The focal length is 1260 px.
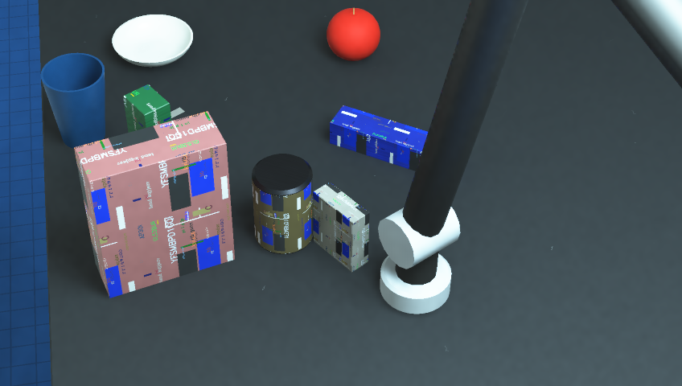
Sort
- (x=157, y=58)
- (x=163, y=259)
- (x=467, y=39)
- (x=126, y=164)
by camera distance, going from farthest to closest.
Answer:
(x=157, y=58) > (x=163, y=259) > (x=126, y=164) > (x=467, y=39)

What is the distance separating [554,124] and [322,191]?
40.6 cm

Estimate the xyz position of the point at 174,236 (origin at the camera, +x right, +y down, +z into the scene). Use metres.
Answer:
(-0.199, 0.051, 1.499)

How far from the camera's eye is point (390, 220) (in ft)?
4.72

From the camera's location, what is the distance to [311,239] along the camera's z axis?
1.59 m

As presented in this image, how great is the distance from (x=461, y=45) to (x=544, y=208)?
0.49 meters

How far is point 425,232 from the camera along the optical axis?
142.7cm

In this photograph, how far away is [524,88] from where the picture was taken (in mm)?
1821

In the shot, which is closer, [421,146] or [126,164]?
[126,164]

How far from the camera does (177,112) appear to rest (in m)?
1.73

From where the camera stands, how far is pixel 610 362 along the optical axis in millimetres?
1459

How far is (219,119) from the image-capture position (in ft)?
5.79

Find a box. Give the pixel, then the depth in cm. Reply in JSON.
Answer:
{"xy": [158, 203], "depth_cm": 145.4}

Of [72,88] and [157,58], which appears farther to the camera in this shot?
[157,58]

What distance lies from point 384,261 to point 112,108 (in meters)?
0.50

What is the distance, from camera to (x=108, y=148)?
1429mm

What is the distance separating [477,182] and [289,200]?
295mm

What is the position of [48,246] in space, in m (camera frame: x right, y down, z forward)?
(-0.368, 0.067, 1.586)
